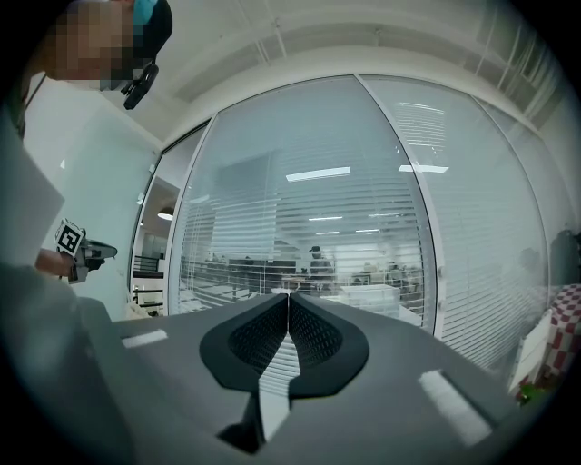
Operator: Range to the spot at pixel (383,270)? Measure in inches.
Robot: 12.9 inches
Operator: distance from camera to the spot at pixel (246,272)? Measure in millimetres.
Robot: 452 millimetres
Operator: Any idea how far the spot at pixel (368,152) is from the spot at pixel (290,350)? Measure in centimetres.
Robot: 71.0 centimetres
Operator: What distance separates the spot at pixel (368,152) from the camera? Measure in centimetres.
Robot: 42.0 centimetres
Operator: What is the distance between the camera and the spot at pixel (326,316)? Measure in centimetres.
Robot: 6.9 centimetres
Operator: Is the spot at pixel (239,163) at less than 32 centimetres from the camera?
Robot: No
